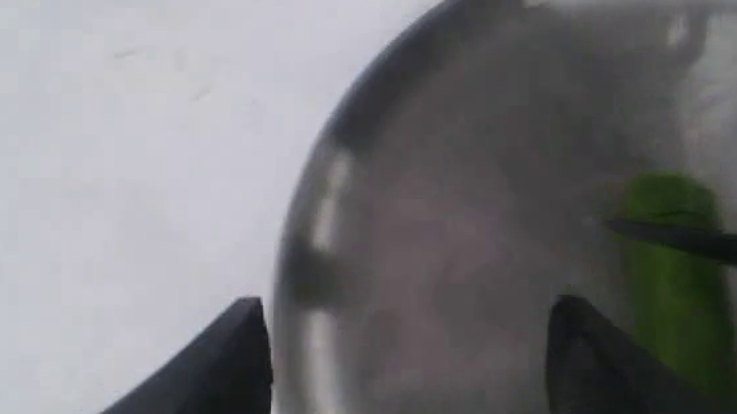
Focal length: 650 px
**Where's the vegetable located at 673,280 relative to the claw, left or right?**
The vegetable located at 673,280 lies to the gripper's right.

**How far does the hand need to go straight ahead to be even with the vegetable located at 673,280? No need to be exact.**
To be level with the vegetable located at 673,280, the gripper must still advance 6 cm.

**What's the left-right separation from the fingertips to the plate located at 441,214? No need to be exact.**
To line the gripper up with the plate located at 441,214, it needs to move 1 cm right.

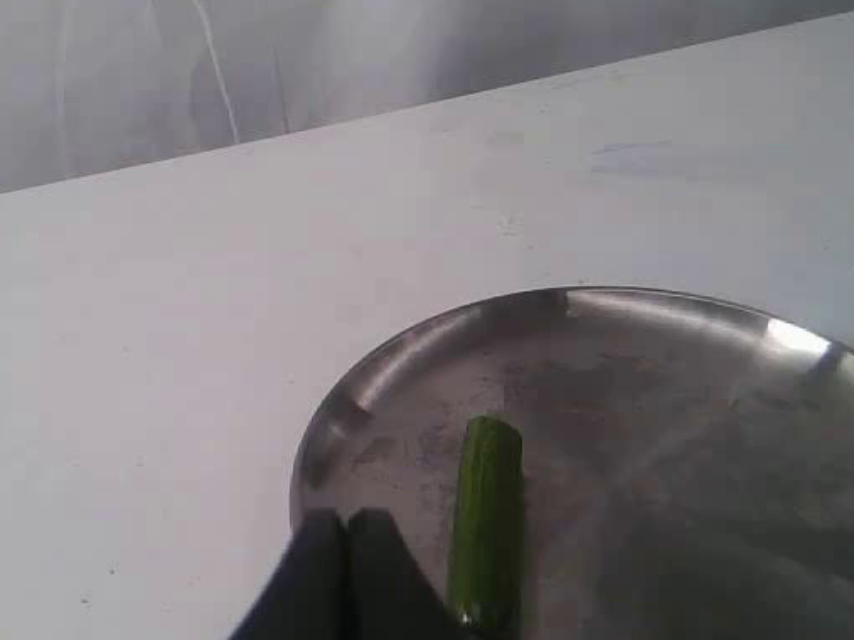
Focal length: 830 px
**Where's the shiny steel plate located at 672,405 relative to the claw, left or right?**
The shiny steel plate lies to the gripper's right.

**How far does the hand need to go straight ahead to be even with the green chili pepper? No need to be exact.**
To be level with the green chili pepper, the gripper must still advance 15 cm.

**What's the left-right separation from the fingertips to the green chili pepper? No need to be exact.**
To line the gripper up with the green chili pepper, it needs to move 5 cm right.

